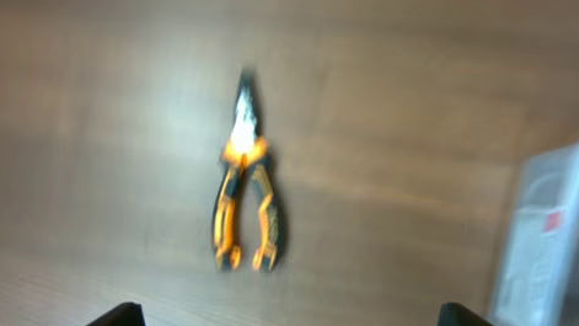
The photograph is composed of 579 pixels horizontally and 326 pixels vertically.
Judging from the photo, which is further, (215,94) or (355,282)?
(215,94)

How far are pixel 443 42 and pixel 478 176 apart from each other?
11.3 centimetres

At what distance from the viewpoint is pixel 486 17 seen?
32.6 centimetres

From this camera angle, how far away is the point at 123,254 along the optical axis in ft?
1.15

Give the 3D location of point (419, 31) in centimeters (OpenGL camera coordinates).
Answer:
(10.8, 10.8, -33.2)

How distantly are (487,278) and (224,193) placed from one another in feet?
0.73

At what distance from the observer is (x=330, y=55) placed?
34.0cm

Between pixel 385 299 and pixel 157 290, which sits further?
pixel 157 290

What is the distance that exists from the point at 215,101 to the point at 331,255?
0.538 feet

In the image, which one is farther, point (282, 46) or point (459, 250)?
point (282, 46)

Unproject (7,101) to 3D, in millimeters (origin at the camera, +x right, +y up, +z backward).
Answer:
(-261, 57, -374)

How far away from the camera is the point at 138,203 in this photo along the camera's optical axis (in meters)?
0.35

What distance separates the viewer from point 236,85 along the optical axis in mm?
348

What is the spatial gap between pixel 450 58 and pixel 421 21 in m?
0.04

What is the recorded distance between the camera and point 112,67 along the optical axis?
36.3cm

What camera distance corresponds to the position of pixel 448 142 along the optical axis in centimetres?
32.3

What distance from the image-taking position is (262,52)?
34.7 centimetres

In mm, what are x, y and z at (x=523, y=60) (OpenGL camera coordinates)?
(188, 82, -320)

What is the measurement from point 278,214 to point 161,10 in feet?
0.69

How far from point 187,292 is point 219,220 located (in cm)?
7.3

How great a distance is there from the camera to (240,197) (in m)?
0.34
